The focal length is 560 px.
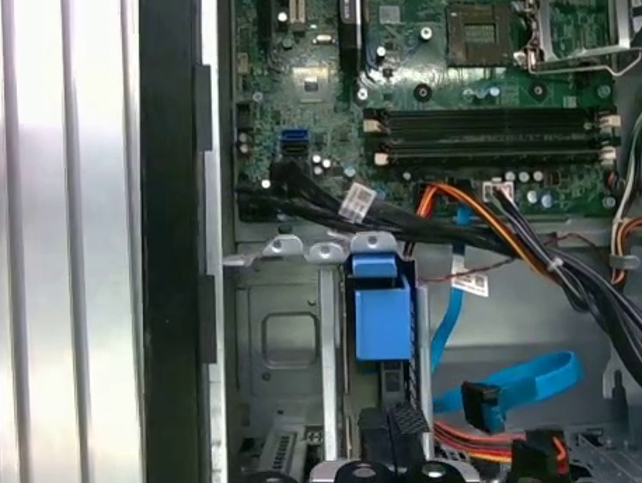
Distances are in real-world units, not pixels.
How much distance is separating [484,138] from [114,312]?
26.6 centimetres

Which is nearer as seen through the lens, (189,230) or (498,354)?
(189,230)

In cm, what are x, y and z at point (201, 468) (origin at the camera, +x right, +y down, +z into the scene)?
(-4.2, 7.9, 20.0)

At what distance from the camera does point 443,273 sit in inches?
12.97

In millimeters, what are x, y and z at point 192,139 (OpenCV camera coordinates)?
(-45, -36, 197)

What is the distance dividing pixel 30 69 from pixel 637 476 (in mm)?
455

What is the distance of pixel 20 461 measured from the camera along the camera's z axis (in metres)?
0.38

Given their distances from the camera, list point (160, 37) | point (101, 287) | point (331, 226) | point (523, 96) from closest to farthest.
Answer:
point (160, 37) < point (331, 226) < point (523, 96) < point (101, 287)

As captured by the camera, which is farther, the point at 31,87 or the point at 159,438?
the point at 31,87

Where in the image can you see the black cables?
[330,205]

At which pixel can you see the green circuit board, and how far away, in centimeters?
[470,30], 34.8 centimeters

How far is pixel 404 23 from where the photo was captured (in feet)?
1.15

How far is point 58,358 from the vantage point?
37.9 centimetres

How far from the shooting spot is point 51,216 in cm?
37.9

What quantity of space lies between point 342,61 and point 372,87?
49 millimetres

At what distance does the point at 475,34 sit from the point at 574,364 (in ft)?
0.74

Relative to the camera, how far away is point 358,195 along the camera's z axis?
28.0 cm

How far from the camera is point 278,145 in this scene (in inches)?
13.89

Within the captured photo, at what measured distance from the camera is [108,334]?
0.38 metres
